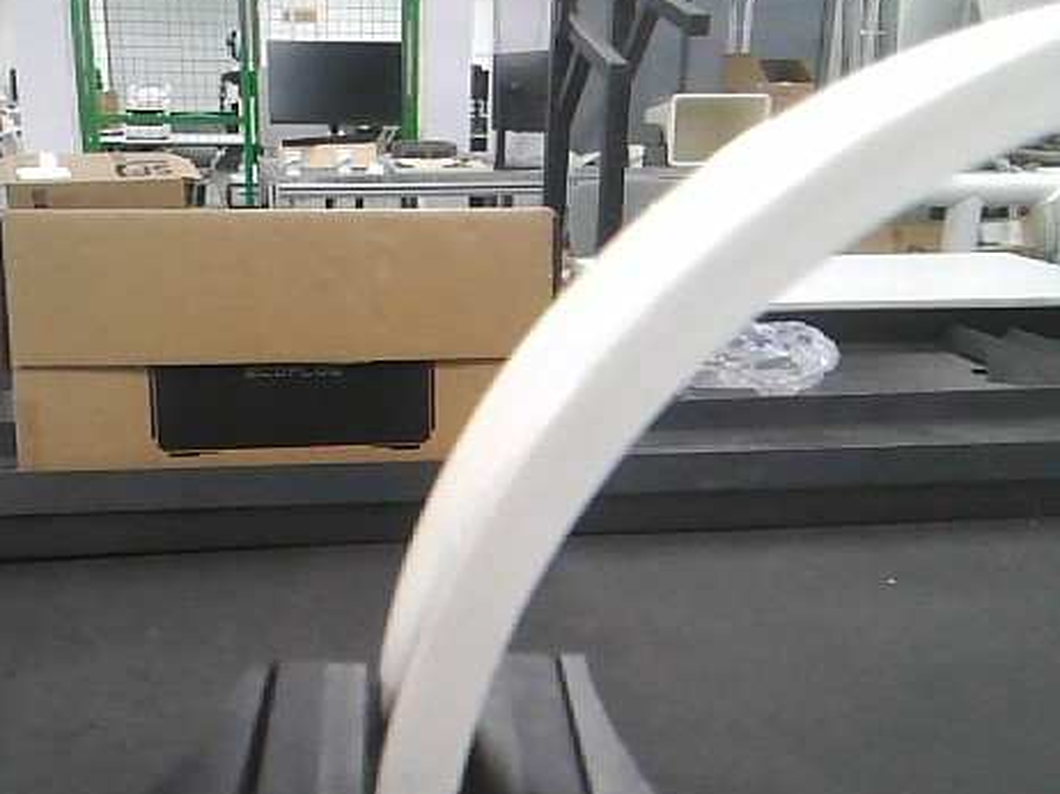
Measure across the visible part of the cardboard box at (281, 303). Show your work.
Physical span ≈ 22.1 cm
Endpoints: (281, 211), (283, 463)
Span in the image = √((283 − 281)² + (463 − 211)²) = 252 px
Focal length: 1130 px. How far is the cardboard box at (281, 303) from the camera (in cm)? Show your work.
Distance = focal length × physical span ÷ span in the image = 1130 × 22.1 ÷ 252 = 99.1 cm
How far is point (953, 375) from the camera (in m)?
1.638
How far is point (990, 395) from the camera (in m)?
1.135
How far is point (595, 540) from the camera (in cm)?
91.6
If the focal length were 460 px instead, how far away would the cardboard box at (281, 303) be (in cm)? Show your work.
Distance = focal length × physical span ÷ span in the image = 460 × 22.1 ÷ 252 = 40.3 cm
